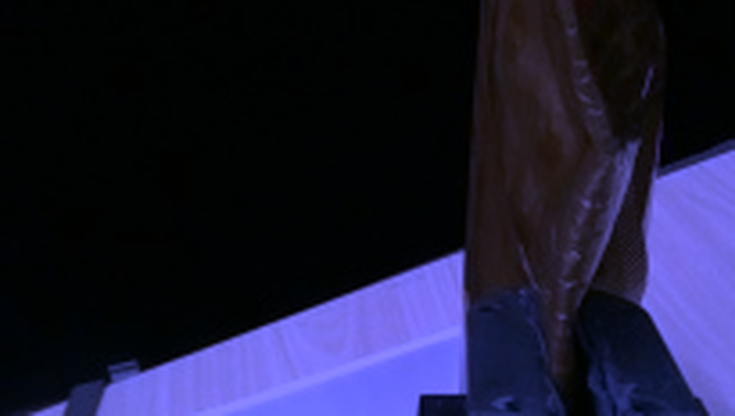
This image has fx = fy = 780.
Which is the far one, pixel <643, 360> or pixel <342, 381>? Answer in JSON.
{"value": "pixel <342, 381>"}
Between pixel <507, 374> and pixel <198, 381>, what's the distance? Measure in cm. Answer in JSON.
{"value_cm": 42.4}
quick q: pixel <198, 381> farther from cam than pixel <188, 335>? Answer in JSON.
{"value": false}
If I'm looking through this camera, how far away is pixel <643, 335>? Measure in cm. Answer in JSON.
{"value_cm": 8.8}
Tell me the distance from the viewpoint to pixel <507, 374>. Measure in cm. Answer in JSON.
{"value_cm": 8.2}
